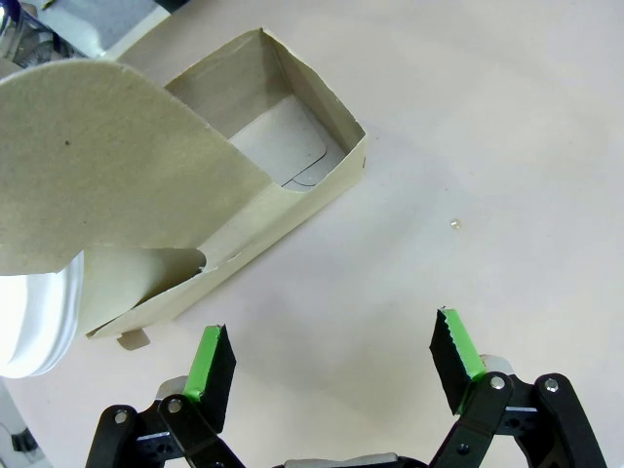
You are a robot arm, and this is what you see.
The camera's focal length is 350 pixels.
[request] depth check: pixel 122,424 beyond pixel 502,334?
[reply] No
[request] Pixel 566,74 from the carrier at 283,136, distance? I need it in cm.
[reply] 24.7
[request] Relative to the camera, is pixel 108,19 farther off than the carrier at 283,136?
[reply] Yes
[request] What is the direct line distance between pixel 472,155 and pixel 108,19? I need it in cm.
[reply] 202.5
[request] What distance separates pixel 553,47 from the camera? I need it in cm.
[reply] 22.2
[request] What distance is pixel 472,155 from the camera at? I need it in cm.
[reply] 22.9
[request] So how far away from us is pixel 241,106 in this picture? I need it in cm.
[reply] 22.7
[request] How distant is pixel 553,47 from pixel 122,424? I need it in cm.
[reply] 36.9
